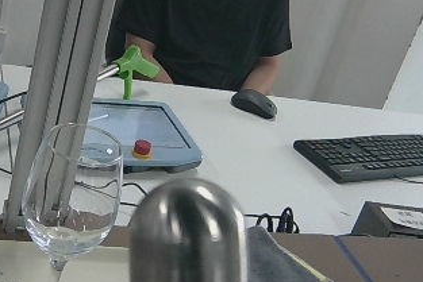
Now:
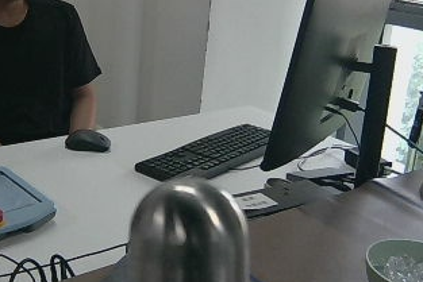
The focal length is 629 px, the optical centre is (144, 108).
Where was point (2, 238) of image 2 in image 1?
[143, 170]
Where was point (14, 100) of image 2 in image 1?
[195, 43]
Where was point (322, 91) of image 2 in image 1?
out of view
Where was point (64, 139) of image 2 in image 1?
[231, 95]
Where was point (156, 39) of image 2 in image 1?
[358, 21]
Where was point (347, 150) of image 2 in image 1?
out of view
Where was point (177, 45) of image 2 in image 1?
[380, 32]
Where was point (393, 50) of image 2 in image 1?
out of view
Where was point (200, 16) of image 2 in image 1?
[415, 8]
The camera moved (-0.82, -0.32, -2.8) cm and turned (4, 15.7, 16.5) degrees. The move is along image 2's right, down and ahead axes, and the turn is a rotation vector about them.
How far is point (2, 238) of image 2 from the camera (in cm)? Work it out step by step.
Same point in image 1: (143, 170)
Lens distortion: small
With the camera's turn undone = (143, 170) rotated by (-4, -15.7, -16.5) degrees = (-7, 240)
Disparity in x = -7 - 2 = -9 px, too small to triangulate
Depth ≈ 104.8 cm
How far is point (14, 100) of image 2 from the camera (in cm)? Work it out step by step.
Same point in image 1: (195, 43)
Lens distortion: small
With the camera's turn undone = (195, 43) rotated by (-4, -15.7, -16.5) degrees = (9, 99)
Disparity in x = 9 - 14 = -5 px, too small to triangulate
Depth ≈ 162.1 cm
